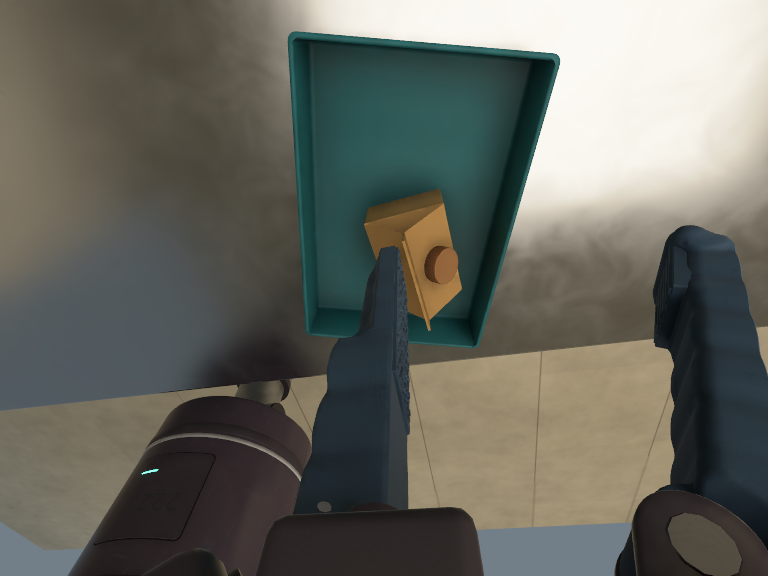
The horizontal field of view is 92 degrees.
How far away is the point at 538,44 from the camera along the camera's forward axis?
0.278 m

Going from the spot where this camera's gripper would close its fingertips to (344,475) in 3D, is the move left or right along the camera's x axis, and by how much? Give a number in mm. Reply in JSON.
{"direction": "left", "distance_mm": 21}

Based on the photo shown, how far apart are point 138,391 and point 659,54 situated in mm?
682

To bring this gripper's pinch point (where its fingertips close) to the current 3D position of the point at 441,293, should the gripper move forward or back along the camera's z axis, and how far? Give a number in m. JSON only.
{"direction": "forward", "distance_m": 0.126}

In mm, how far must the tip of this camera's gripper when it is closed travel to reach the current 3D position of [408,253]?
74

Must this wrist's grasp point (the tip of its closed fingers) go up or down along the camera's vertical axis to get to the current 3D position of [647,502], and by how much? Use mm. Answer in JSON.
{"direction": "down", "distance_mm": 54}

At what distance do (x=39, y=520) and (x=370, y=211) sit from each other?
395.9 centimetres

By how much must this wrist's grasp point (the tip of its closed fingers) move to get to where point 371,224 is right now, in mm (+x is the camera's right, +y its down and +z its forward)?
(-22, -46, 111)

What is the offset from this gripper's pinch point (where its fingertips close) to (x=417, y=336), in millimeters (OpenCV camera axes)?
(24, 59, 184)

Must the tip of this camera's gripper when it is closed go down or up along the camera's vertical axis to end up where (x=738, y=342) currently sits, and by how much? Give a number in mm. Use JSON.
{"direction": "down", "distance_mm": 24}

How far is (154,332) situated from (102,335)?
6.9 cm

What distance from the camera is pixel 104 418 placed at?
2034 mm

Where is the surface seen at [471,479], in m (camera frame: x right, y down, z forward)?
(0.529, 1.158, 2.231)

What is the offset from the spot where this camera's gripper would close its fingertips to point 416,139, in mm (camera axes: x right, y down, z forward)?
(17, -119, 112)

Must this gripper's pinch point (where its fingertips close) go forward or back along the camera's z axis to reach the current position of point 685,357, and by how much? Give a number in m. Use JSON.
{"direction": "back", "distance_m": 0.085}

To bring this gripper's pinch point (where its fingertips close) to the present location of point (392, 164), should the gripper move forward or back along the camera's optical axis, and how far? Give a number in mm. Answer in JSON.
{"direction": "forward", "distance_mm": 124}

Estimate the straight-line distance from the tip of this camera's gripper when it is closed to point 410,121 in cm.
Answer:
16.7

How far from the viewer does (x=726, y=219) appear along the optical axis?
348 mm

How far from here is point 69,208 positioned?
367mm

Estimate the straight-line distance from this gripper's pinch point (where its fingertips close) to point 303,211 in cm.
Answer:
14.4
